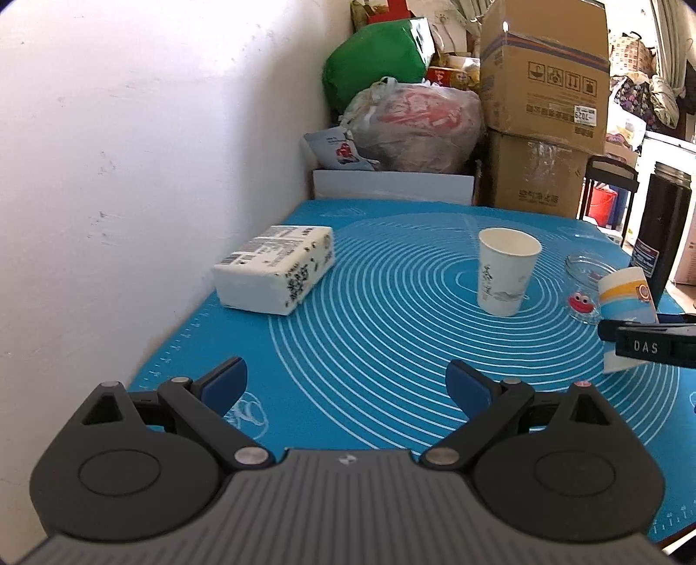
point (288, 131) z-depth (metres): 0.575
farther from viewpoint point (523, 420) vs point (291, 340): point (291, 340)
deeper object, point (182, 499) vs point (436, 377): point (436, 377)
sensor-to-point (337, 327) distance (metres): 0.311
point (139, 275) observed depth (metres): 0.252
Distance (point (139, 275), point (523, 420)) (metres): 0.302
